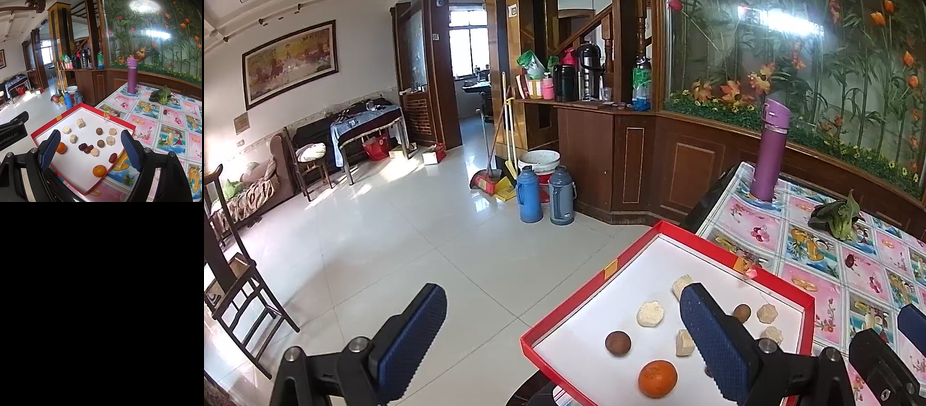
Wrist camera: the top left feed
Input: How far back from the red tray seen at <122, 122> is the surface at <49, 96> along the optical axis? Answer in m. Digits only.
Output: 2.16
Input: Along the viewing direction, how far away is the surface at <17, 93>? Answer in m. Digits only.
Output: 2.88
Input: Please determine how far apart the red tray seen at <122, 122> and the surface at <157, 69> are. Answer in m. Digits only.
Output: 1.24
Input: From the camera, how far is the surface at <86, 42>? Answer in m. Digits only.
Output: 1.73
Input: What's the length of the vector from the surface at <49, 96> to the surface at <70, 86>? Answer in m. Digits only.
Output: 0.86
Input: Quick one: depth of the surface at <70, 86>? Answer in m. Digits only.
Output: 2.14
